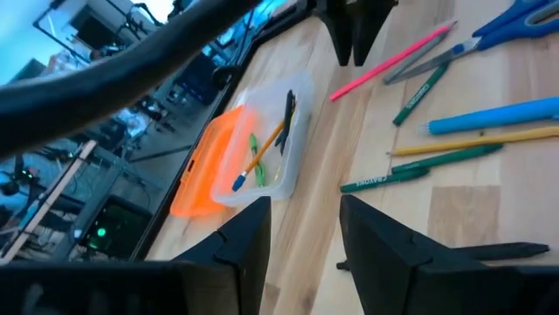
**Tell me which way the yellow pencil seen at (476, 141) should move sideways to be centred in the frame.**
Left

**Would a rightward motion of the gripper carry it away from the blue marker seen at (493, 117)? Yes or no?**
No

